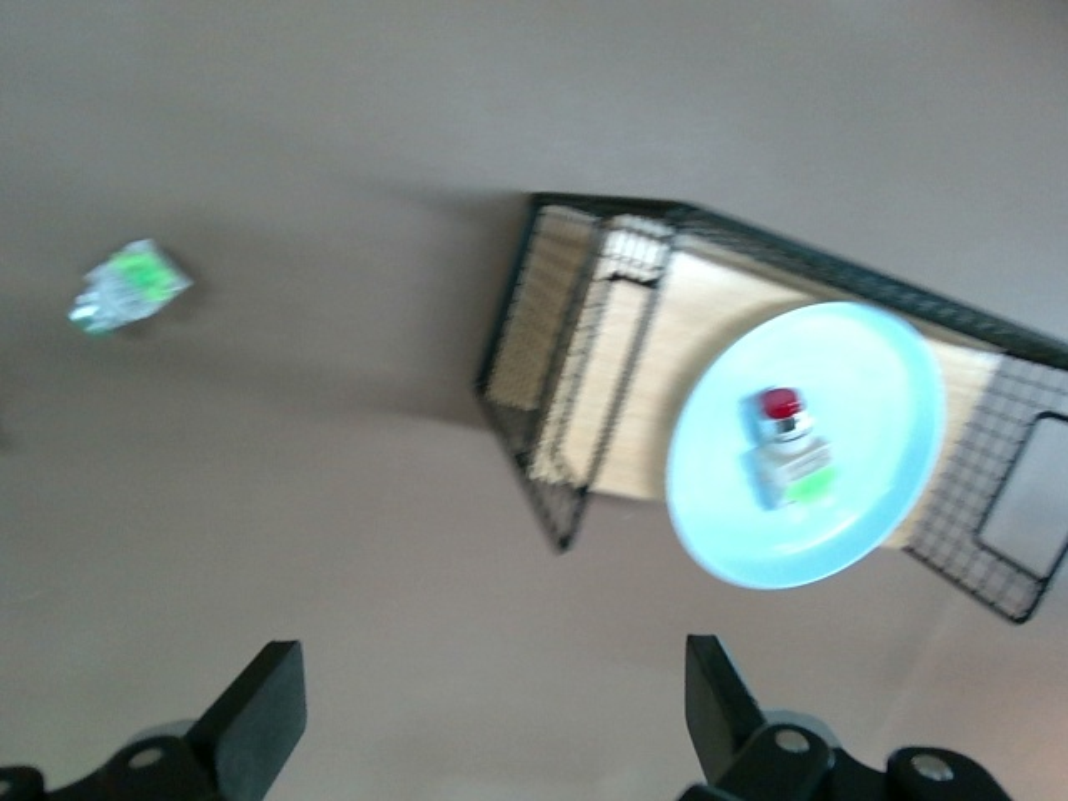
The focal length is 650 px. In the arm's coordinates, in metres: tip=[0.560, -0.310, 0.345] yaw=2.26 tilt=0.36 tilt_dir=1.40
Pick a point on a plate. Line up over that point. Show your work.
Plate: at (875, 392)
Going straight down, the gripper lands at: (413, 333)
Offset right in the image ~ 0.273 m
Offset up in the image ~ -0.020 m
Image right, in the arm's axes = (cos(yaw), sin(yaw)) = (cos(2.26), sin(2.26)) = (-0.636, 0.772)
Image up, in the arm's axes = (-sin(yaw), cos(yaw)) = (-0.772, -0.636)
Move = offset right * image right + offset up * image up = 0.273 * (-0.636, 0.772) + (-0.020) * (-0.772, -0.636) = (-0.158, 0.223) m
Goal = tip + move = (0.560, -0.310) + (-0.158, 0.223) = (0.402, -0.087) m
Length of the move = sqrt((-0.158)**2 + 0.223**2) = 0.273 m
Lined up to begin with (within 0.02 m)? 0.273 >= 0.02, so no
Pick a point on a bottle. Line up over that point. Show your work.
Bottle: at (786, 436)
Going straight down, the gripper lands at: (413, 333)
Offset right in the image ~ 0.193 m
Offset up in the image ~ -0.030 m
Image right, in the arm's axes = (cos(yaw), sin(yaw)) = (cos(2.26), sin(2.26)) = (-0.636, 0.772)
Image up, in the arm's axes = (-sin(yaw), cos(yaw)) = (-0.772, -0.636)
Move = offset right * image right + offset up * image up = 0.193 * (-0.636, 0.772) + (-0.030) * (-0.772, -0.636) = (-0.100, 0.168) m
Goal = tip + move = (0.560, -0.310) + (-0.100, 0.168) = (0.460, -0.142) m
Length of the move = sqrt((-0.100)**2 + 0.168**2) = 0.196 m
Lined up to begin with (within 0.02 m)? 0.196 >= 0.02, so no
